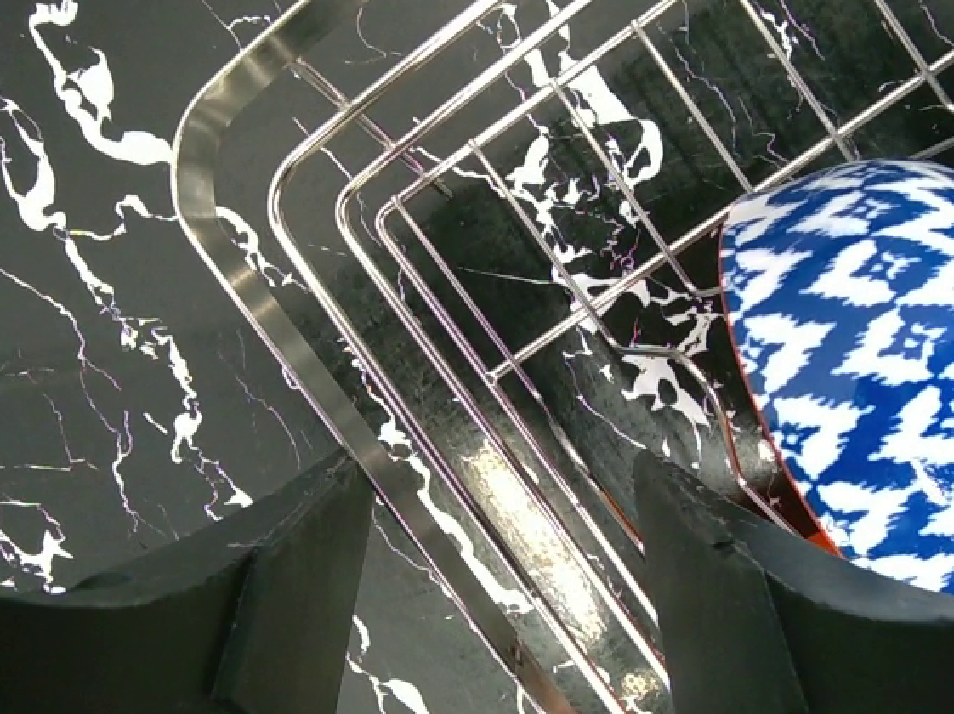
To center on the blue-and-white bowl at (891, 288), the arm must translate right.
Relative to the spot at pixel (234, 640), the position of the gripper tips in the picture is higher.
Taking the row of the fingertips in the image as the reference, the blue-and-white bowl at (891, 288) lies above it.
